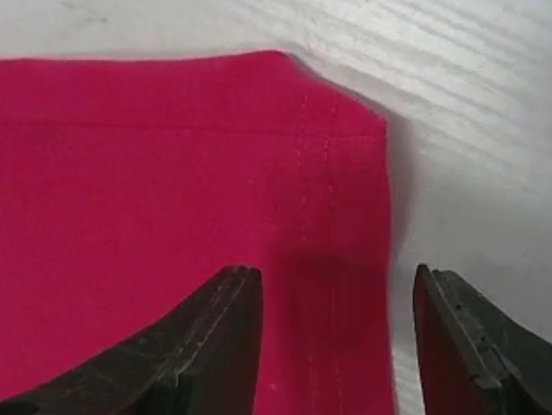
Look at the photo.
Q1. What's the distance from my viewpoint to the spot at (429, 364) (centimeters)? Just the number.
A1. 13.2

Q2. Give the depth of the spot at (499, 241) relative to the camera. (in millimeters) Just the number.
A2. 159

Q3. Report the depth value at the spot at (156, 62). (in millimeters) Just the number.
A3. 186

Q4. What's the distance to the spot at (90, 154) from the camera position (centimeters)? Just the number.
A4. 19.9

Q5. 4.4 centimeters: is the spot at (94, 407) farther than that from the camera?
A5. yes

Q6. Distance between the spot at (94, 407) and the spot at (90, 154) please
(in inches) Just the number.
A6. 5.2

